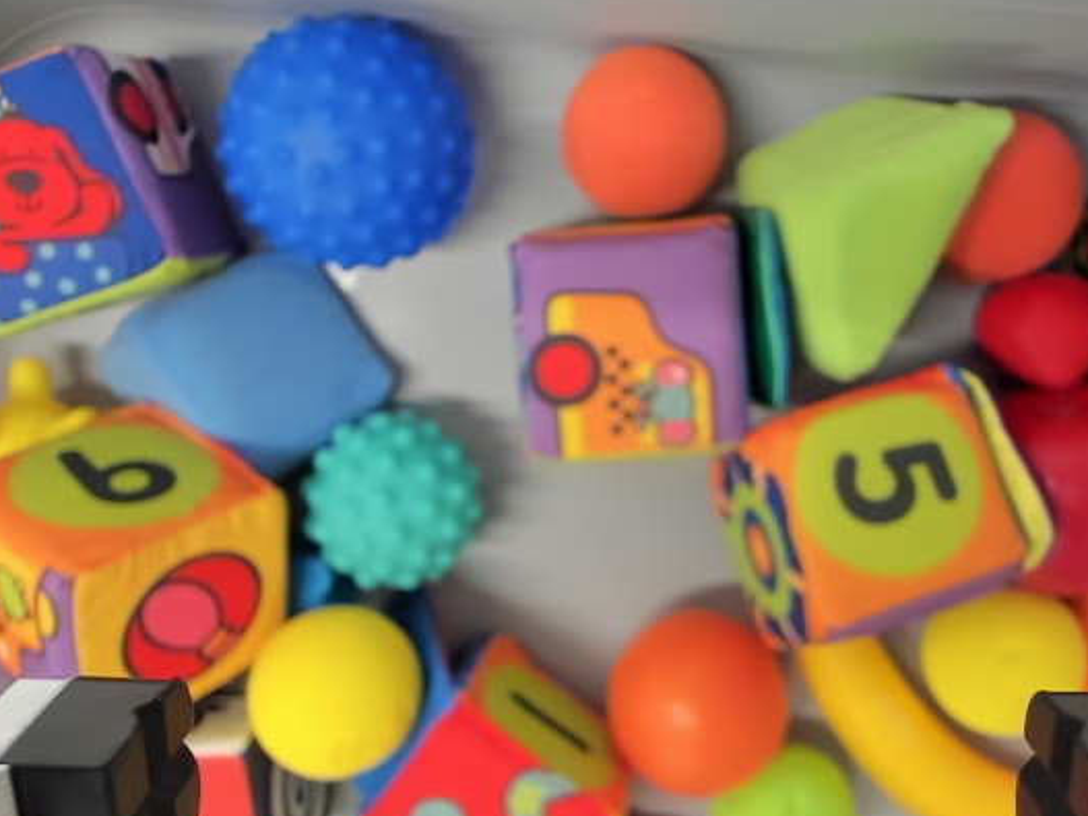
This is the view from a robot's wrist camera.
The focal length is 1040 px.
Input: The location of the green wedge at (876, 217): how do I move the yellow ball at (335, 693) there, using the camera's left/right, up/down and forward/back? Report lengths in meters. Use signs: + is right and up and forward.
Output: 0.182, 0.160, -0.034
Input: Moving the orange ball at (696, 699) horizontally to reach the teal spiky ball at (391, 498): right or left?
Output: left
Input: To get to the bin at (566, 1), what vertical direction in the photo does the yellow ball at (335, 693) need to move in?
Output: up
Input: Given the location of the teal spiky ball at (391, 498), what camera-frame translation (left/right, up/down, forward/back) would bring the blue bumpy ball at (345, 139) to it? Report lengths in meters. Positive means right and up and forward.
Output: 0.003, -0.117, 0.048
Input: Going by the photo, to move the bin at (566, 1) to where the green wedge at (876, 217) is, would you go right or left?
Output: right
Input: is the purple cube at (628, 337) left or right of the banana-shaped yellow toy at (886, 734) in this picture?
Output: left
Input: In the wrist camera image, which vertical direction is the banana-shaped yellow toy at (886, 734) from the teal spiky ball at (391, 498)? Reply with down or up.
Output: down
Input: Is the purple cube at (628, 337) located up or down from the bin at (566, 1), as seen in the picture?
Output: down
